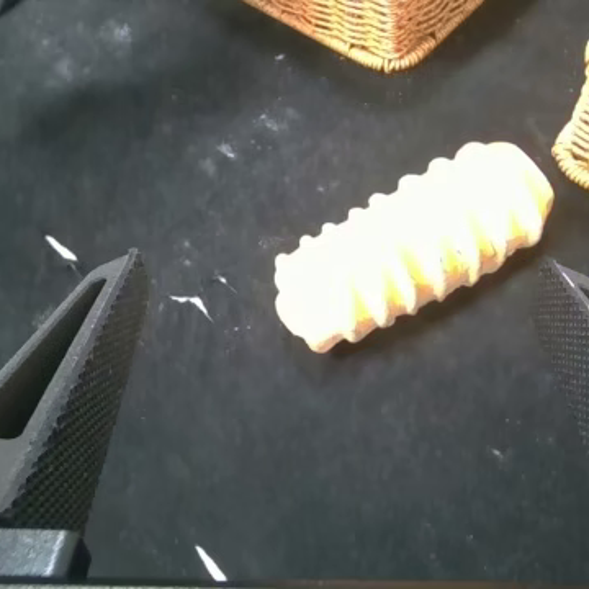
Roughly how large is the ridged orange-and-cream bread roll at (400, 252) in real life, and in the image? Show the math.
Physical size ~ 14.5 cm
Edges: (283, 323), (539, 170)
Size in the image = sqrt((539 - 283)**2 + (323 - 170)**2) = 298 px
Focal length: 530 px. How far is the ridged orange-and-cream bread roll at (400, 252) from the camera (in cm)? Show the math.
Distance = focal length * physical size / size in the image = 530 * 14.5 / 298 = 25.8 cm
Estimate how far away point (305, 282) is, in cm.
25.2
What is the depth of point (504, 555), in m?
0.22
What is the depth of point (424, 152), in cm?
31.1
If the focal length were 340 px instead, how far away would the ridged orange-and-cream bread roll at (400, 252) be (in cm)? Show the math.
Distance = focal length * physical size / size in the image = 340 * 14.5 / 298 = 16.5 cm
